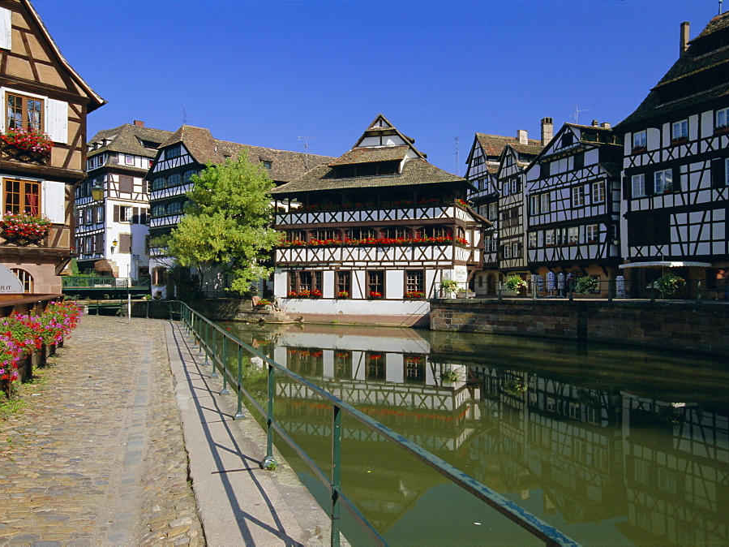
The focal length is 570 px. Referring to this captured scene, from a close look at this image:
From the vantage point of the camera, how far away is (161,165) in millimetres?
46081

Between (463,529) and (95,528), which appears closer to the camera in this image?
(95,528)

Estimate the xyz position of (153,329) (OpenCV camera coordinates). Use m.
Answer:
(-8.47, 2.23, 22.74)

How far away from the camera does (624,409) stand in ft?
40.2

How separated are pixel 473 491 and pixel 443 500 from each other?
5.01m

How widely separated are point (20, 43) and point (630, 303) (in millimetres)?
25736

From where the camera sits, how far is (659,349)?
75.6 feet

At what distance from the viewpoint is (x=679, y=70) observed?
103ft

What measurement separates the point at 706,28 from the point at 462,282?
1886 cm

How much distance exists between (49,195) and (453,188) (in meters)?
21.5

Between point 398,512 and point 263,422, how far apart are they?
12.4ft

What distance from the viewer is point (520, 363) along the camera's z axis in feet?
62.4

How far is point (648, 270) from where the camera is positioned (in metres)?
32.1

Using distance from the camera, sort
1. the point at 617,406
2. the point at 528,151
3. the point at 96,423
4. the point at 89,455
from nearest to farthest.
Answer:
the point at 89,455 → the point at 96,423 → the point at 617,406 → the point at 528,151

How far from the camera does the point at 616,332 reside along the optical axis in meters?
25.1

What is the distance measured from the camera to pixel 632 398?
1330cm

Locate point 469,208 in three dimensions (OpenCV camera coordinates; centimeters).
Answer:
(664, -410, 3644)

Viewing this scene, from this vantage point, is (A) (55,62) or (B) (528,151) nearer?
(A) (55,62)

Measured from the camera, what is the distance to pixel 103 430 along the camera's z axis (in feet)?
23.6

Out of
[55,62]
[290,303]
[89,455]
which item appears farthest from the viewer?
[290,303]

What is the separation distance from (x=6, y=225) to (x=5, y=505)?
1824cm

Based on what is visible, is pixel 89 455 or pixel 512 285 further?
pixel 512 285

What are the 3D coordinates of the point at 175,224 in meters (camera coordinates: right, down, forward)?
(-14.93, -3.88, 44.74)
